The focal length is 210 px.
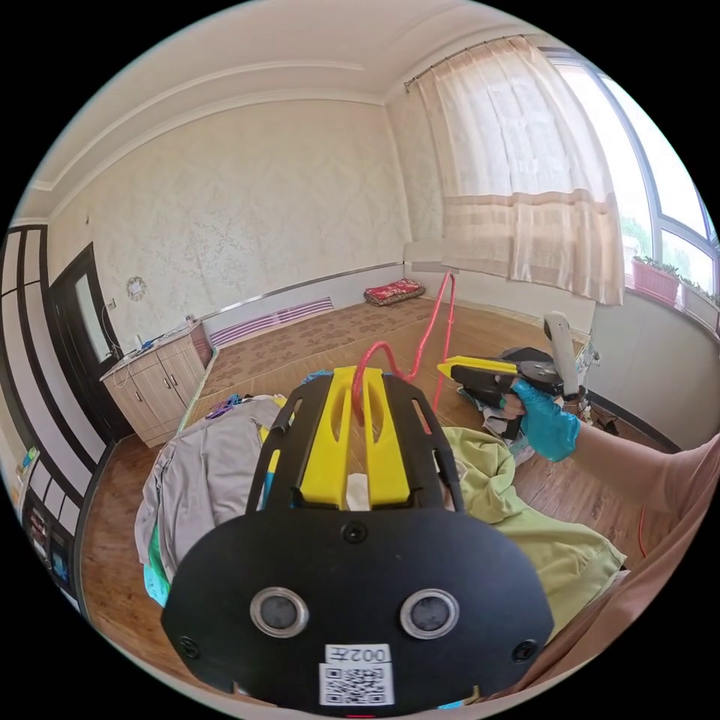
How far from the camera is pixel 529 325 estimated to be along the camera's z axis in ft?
3.601

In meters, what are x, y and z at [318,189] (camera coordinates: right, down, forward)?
(-0.427, -1.700, 1.601)

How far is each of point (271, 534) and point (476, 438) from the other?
0.580 metres

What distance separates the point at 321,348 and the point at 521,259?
1502 millimetres

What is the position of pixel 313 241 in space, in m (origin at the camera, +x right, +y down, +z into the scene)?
(-0.476, -1.190, 1.807)

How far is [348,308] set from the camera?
6.864ft

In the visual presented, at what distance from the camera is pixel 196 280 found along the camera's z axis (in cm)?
147.3

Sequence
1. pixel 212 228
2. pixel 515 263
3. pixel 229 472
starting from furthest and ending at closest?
pixel 212 228, pixel 515 263, pixel 229 472

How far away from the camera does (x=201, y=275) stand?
1.480 meters

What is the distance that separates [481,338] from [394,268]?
155.4cm

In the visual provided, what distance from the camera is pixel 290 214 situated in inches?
63.49

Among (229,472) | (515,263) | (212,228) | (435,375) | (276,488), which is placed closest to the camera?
(276,488)

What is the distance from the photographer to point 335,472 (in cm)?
6.8

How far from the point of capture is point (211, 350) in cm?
171.3

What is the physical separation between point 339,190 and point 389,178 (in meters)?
0.629

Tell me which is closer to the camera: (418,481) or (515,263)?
(418,481)

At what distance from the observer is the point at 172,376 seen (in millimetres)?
1328

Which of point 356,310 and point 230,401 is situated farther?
point 356,310

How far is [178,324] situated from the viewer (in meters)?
1.522

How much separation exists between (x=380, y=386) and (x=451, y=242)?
205.5cm

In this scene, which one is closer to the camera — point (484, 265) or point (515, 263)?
point (515, 263)

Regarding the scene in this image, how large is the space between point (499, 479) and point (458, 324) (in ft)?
3.657

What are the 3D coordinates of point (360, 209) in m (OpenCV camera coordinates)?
(-0.022, -1.610, 1.845)
